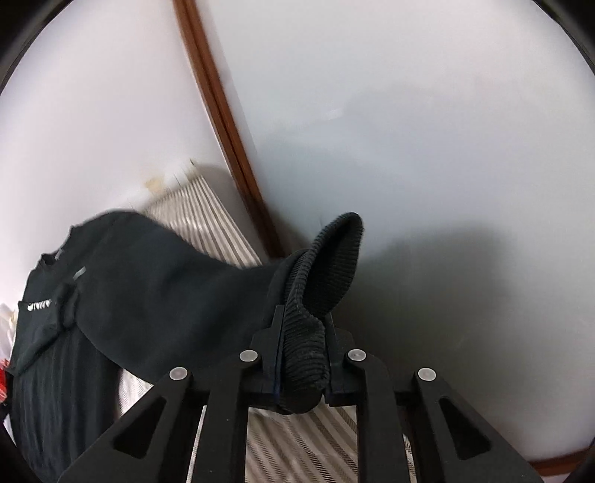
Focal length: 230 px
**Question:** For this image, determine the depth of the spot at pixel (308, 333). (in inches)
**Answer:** The camera is 3.5 in from the spot at pixel (308, 333).

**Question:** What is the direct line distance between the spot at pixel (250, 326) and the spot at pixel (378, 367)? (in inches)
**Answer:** Straight line: 4.9 in.

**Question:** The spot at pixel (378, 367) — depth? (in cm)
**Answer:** 6.8 cm from the camera.

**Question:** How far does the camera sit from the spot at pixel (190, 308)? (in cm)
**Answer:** 19.7 cm, roughly.

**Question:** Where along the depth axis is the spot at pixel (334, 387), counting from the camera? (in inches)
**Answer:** Depth: 2.6 in.

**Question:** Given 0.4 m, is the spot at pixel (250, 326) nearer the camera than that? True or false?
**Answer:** True.

